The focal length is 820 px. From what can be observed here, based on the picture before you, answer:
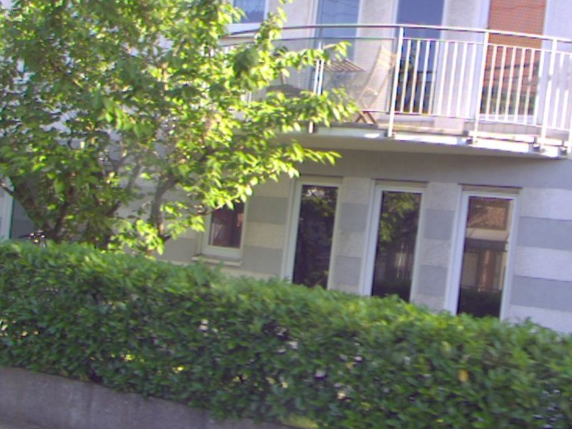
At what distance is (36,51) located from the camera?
7354 millimetres

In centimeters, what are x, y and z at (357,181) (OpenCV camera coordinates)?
(84, -37, 957)

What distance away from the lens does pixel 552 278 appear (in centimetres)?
835

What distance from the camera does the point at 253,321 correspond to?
5.09 m

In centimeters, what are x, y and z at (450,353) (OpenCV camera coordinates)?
(92, 75, 451)

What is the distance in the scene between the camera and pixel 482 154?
28.6ft

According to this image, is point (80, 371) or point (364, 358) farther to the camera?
point (80, 371)

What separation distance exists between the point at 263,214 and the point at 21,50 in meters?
3.46

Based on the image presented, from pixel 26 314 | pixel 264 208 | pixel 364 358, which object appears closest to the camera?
pixel 364 358

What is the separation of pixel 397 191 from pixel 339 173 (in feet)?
2.43

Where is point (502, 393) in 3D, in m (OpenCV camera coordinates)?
(1.18, 0.93, 4.33)

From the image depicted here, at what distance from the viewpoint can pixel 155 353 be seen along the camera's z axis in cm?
560

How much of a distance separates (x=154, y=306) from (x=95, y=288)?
21.2 inches

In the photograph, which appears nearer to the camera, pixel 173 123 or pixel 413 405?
pixel 413 405

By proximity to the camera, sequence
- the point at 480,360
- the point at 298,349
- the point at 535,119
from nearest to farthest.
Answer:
the point at 480,360 → the point at 298,349 → the point at 535,119

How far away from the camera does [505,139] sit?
8339mm

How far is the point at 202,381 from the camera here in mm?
5358

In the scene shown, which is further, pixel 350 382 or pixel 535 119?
pixel 535 119

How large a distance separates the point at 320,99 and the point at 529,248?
105 inches

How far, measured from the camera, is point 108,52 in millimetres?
7080

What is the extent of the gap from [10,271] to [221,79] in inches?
94.6

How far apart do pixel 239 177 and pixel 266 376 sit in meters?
3.80

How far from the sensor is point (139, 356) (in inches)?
219
